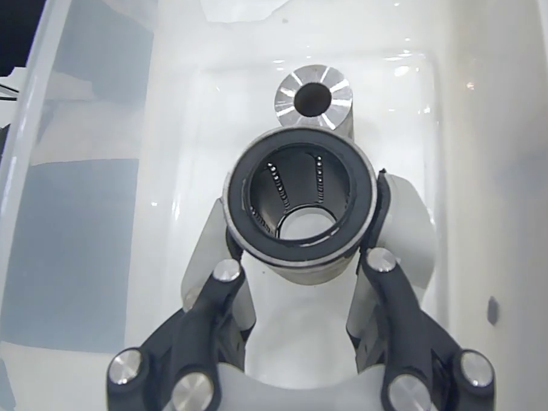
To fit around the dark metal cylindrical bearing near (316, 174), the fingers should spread 2.1 in.
